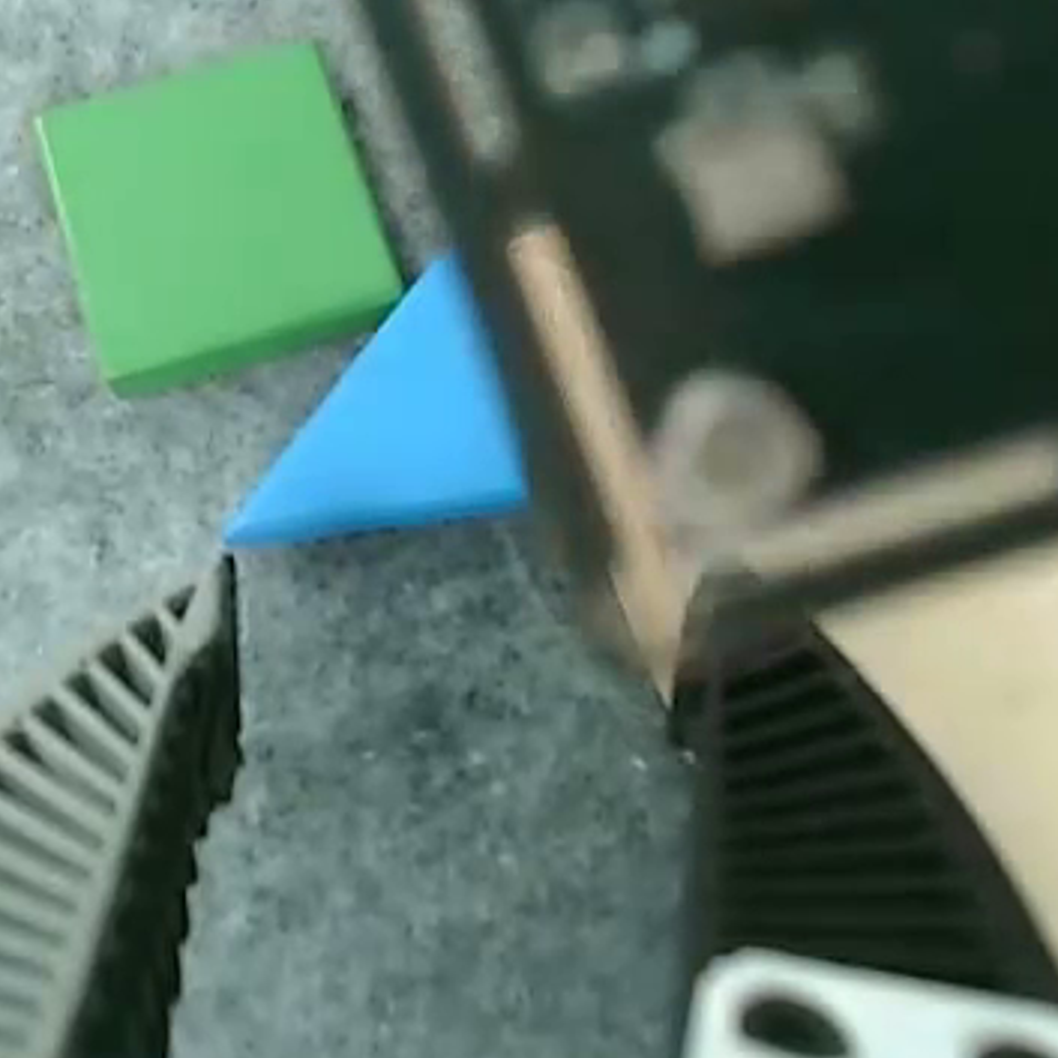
**Question:** Which horizontal direction does the green square take toward the blue triangle in this image, right or left?
**Answer:** Right

**Question:** Quick one: the green square narrower than 7.2 centimetres?
**Answer:** Yes

**Question:** To head to the blue triangle, should the green square move down or up in the image?
**Answer:** Down

